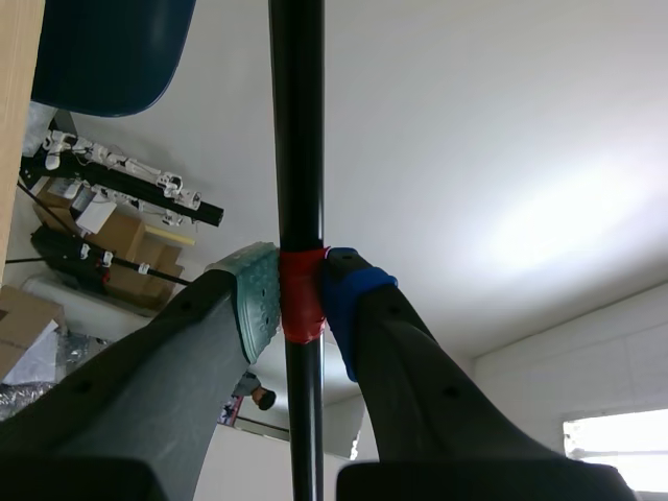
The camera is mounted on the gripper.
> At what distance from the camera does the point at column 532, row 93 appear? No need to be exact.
113 centimetres
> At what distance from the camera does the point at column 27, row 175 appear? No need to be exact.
167 centimetres
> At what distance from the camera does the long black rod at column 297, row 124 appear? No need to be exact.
10 centimetres
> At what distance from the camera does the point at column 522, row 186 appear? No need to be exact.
141 centimetres
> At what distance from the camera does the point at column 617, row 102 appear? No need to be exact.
109 centimetres
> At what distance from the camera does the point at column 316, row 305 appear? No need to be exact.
13 centimetres
